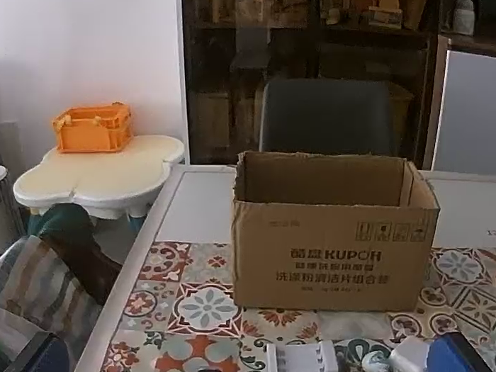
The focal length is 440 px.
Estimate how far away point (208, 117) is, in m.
1.551
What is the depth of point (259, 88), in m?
1.499
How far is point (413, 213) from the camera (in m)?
0.453
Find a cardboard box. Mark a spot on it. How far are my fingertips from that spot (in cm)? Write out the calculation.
Where the fingertips would meet: pixel (247, 325), depth ≈ 13.1 cm
Cardboard box: pixel (325, 230), depth ≈ 47.3 cm
Forward = object depth - fingertip depth = 47.3 - 13.1 = 34.2 cm
Right of the fingertips ≈ 8.5 cm
Down from the fingertips ≈ -1.4 cm
Straight-line distance = sqrt(forward^2 + right^2 + down^2) = sqrt(34.2^2 + 8.5^2 + (-1.4)^2) = 35.3 cm
